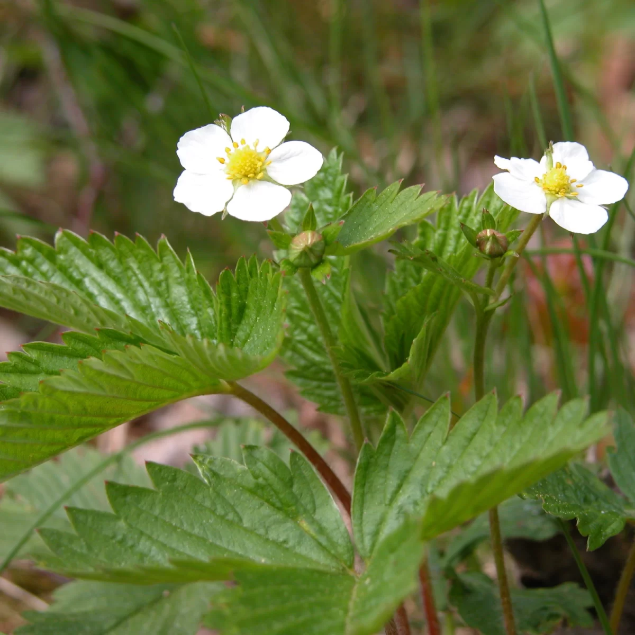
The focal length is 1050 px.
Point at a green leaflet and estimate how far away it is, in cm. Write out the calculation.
Pixel: (208, 523)
Opposite edges: (43, 537), (337, 510)
Size in the image = √((337 - 43)² + (537 - 510)²) = 295 px
Real size ≈ 3.0 cm
Distance = focal length · real size / size in the image = 1050 · 3.0 / 295 = 10.7 cm
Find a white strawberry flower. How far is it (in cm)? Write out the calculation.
Pixel: (244, 165)
Opposite edges: (177, 182), (318, 152)
Size in the image = √((318 - 177)² + (182 - 152)²) = 144 px
Real size ≈ 1.6 cm
Distance = focal length · real size / size in the image = 1050 · 1.6 / 144 = 11.7 cm
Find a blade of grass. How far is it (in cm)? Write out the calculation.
Pixel: (194, 72)
Opposite edges: (173, 22), (214, 118)
Size in the image = √((214 - 173)² + (118 - 22)²) = 104 px
Real size ≈ 1.4 cm
Distance = focal length · real size / size in the image = 1050 · 1.4 / 104 = 14.1 cm
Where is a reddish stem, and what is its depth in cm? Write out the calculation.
Pixel: (296, 441)
Opposite edges: (233, 381), (350, 515)
Size in the image = √((350 - 233)² + (515 - 381)²) = 178 px
Real size ≈ 2.0 cm
Distance = focal length · real size / size in the image = 1050 · 2.0 / 178 = 11.8 cm
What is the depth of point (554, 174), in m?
0.11
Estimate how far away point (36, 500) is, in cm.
15.0
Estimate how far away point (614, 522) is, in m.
0.11
